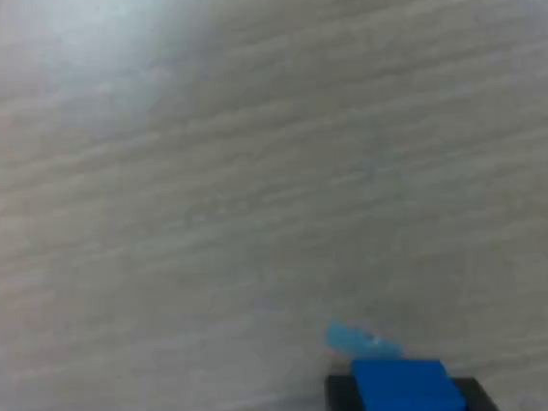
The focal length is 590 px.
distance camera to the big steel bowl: Not in this picture
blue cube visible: Yes
